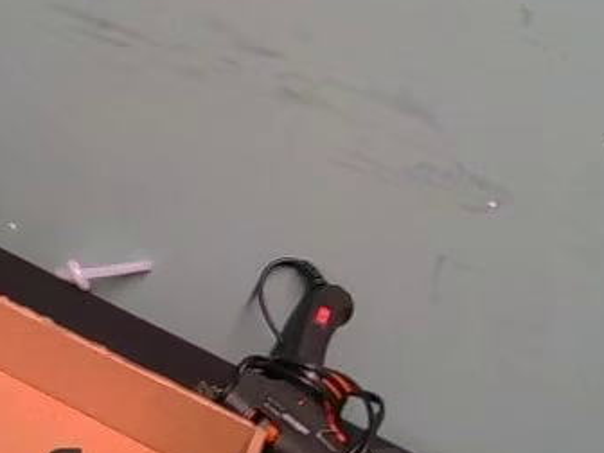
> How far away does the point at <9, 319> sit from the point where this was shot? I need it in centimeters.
33.4 centimeters
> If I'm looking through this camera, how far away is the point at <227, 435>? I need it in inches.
13.0 inches
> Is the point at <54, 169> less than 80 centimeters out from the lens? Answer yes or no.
yes
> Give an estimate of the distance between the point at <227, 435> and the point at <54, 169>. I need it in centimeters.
20.8 centimeters
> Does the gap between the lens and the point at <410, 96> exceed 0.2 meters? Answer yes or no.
yes
